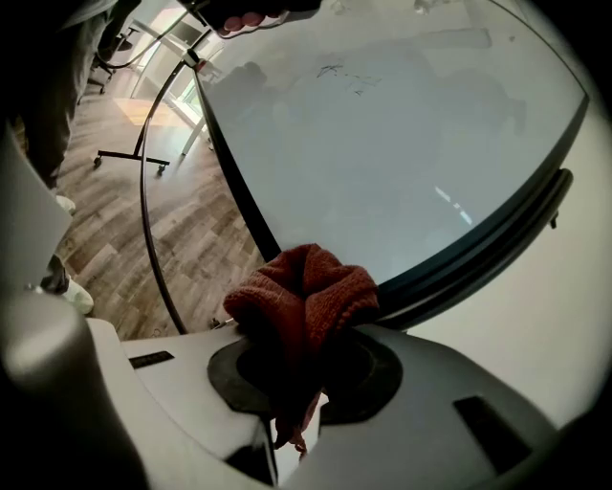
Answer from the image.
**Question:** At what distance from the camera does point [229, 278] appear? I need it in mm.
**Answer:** 923 mm

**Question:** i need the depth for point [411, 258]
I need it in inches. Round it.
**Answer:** 4 in

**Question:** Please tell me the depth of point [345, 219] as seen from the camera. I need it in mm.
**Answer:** 112 mm

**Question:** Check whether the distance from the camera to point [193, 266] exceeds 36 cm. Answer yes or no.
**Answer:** yes

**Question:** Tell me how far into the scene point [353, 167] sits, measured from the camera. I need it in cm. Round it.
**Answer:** 11 cm

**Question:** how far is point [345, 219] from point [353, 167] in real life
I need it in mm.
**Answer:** 43 mm

